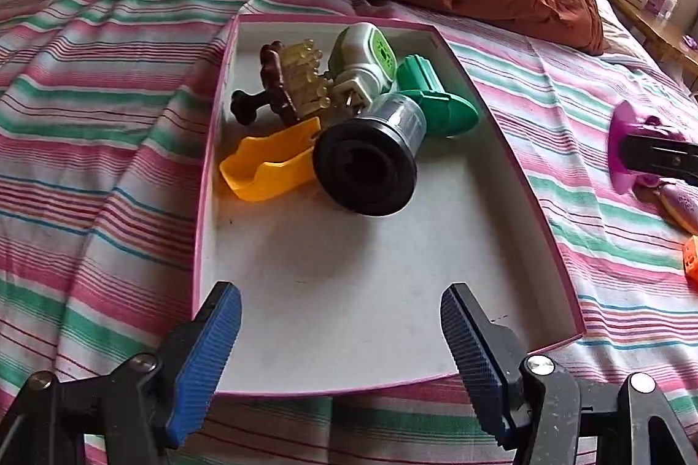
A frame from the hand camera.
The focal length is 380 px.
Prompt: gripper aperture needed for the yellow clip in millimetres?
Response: 34 mm or so.

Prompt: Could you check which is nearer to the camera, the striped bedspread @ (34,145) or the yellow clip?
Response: The yellow clip.

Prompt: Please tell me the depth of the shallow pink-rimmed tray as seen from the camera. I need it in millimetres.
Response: Its depth is about 188 mm.

